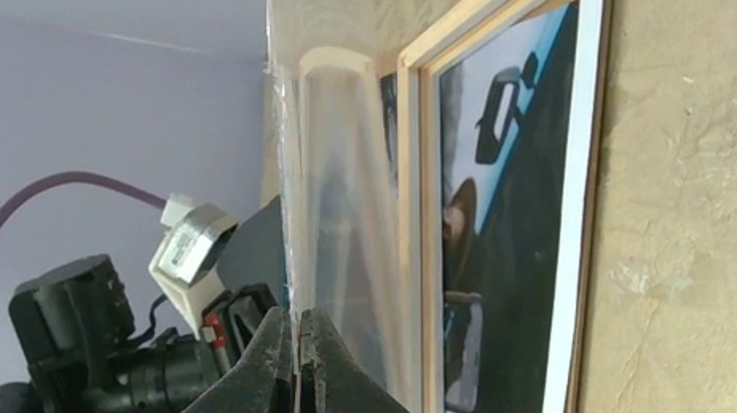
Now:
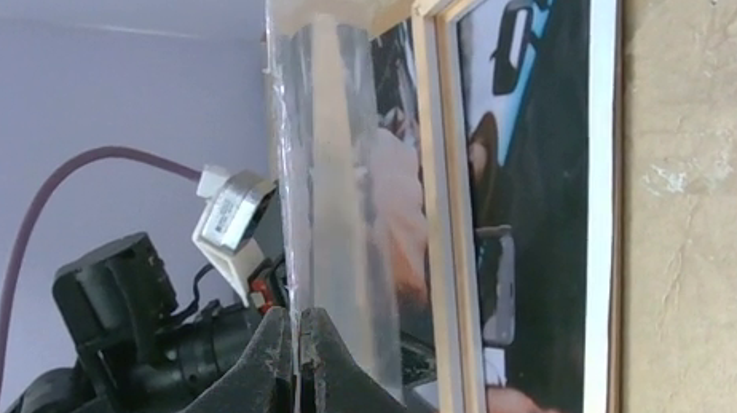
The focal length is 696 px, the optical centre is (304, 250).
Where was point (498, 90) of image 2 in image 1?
[480, 158]
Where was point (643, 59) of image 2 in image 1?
[618, 155]
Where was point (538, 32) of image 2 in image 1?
[522, 109]
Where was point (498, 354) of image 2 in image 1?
out of view
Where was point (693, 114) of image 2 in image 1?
[660, 219]
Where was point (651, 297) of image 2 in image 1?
[606, 392]
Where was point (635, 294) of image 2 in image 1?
[592, 386]
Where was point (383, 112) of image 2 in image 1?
hidden
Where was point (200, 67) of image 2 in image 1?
[201, 82]
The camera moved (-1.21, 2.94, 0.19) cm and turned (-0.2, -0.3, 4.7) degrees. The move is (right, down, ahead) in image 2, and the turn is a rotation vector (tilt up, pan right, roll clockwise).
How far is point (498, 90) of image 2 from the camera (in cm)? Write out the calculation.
Same point in image 1: (480, 158)
Lens distortion: small
Without the rotation = (480, 158) rotated by (0.2, 0.3, -4.7) degrees = (476, 141)
Parallax in y = 141 - 90 = 51 px
Pixels from centre = 141 - 250 = -109 px
Depth = (focal length · move down - pixels from centre · move ahead) / parallax = (696 · 2.94 - (-109) · 0.19) / 51 = (2046.24 - (-20.71)) / 51 = 2066.95 / 51 = 40.5 cm
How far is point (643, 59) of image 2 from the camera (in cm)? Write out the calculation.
Same point in image 1: (618, 155)
Lens distortion: small
Without the rotation = (618, 155) rotated by (0.2, 0.3, -4.7) degrees = (614, 127)
Parallax in y = 127 - 59 = 68 px
Pixels from centre = 127 - 250 = -123 px
Depth = (focal length · move down - pixels from centre · move ahead) / parallax = (696 · 2.94 - (-123) · 0.19) / 68 = (2046.24 - (-23.37)) / 68 = 2069.61 / 68 = 30.4 cm
